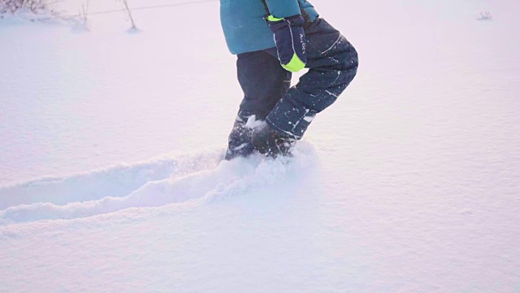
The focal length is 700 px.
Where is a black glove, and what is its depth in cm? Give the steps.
Pixel: (289, 41)
Edges: (283, 18), (296, 71)
Size in the image = √((296 - 283)² + (71 - 18)²) = 55 px
Real size ≈ 20.0 cm
Distance from the camera = focal length · real size / size in the image = 700 · 20.0 / 55 = 254.5 cm
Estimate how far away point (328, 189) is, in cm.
263.1
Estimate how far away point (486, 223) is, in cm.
236.2
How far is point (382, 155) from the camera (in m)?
2.848
